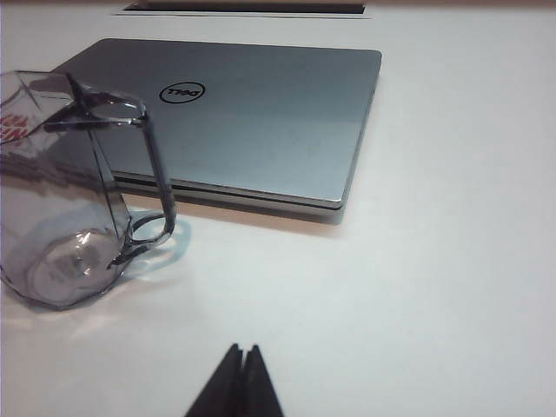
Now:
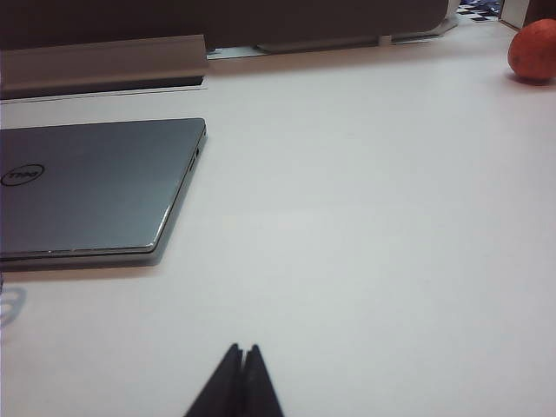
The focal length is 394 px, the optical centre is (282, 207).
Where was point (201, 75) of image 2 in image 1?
[361, 3]
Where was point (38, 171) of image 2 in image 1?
[199, 91]
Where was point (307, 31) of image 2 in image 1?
out of view
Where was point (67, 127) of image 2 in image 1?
[225, 45]
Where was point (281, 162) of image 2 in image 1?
[483, 118]
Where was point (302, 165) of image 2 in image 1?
[516, 127]
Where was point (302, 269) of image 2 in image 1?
[543, 272]
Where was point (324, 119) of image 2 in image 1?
[535, 70]
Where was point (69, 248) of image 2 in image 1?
[242, 186]
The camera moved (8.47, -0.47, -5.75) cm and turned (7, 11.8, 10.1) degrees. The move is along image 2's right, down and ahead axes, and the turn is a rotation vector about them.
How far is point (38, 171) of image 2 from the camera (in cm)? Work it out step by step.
Match in image 1: (199, 91)
Lens distortion: small
Without the rotation = (199, 91) rotated by (-7, -11.8, -10.1) degrees = (97, 159)
Parallax in x = 97 - 38 = 59 px
Pixels from centre = 97 - 282 = -185 px
Depth = (focal length * move right - pixels from centre * move ahead) / parallax = (394 * 8.47 - (-185) * (-5.75)) / 59 = (3337.18 - 1063.75) / 59 = 2273.43 / 59 = 38.5 cm
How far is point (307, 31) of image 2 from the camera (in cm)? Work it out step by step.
Match in image 1: out of view, so can't triangulate
Estimated depth ≈ 68.8 cm
